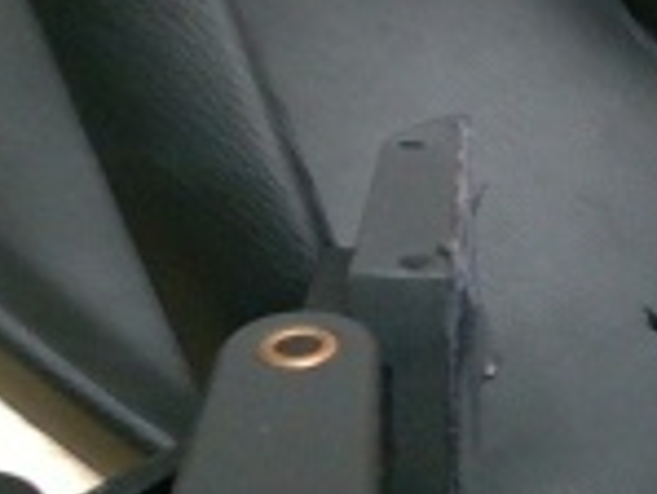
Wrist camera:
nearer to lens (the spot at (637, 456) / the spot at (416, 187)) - the spot at (416, 187)
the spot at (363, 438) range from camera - 63 mm
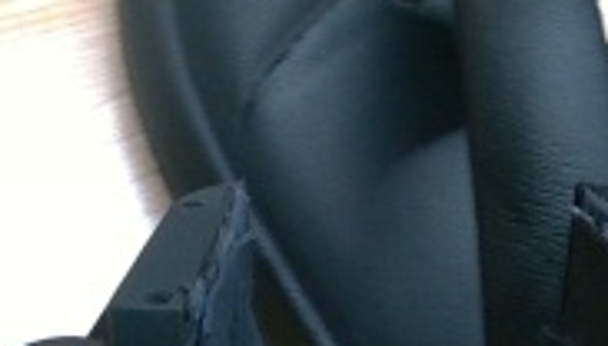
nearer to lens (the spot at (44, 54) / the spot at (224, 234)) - the spot at (224, 234)
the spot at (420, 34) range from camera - 170 mm
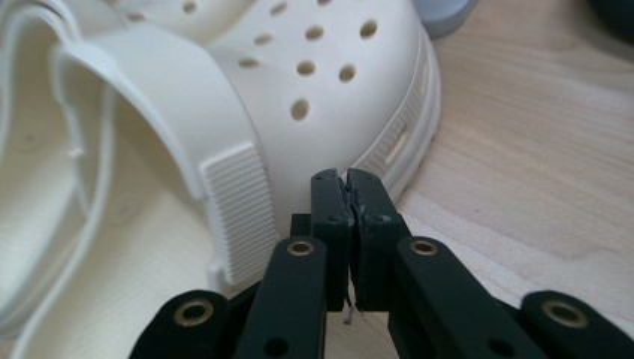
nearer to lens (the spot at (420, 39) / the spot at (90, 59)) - the spot at (90, 59)
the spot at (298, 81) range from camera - 117 mm
